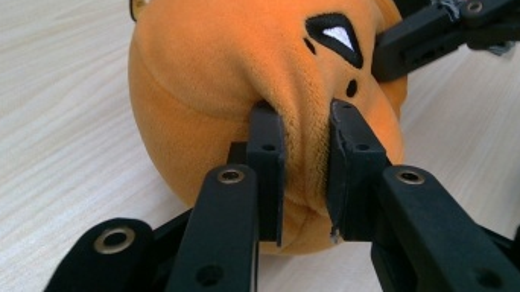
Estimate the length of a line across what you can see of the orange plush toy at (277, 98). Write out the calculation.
Real size ≈ 11.8 cm
Opposite edges: (131, 98), (403, 98)
Size in the image = 403 - 131 = 272 px
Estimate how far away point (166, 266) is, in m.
0.06
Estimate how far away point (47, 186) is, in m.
0.17
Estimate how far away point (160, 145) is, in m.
0.11
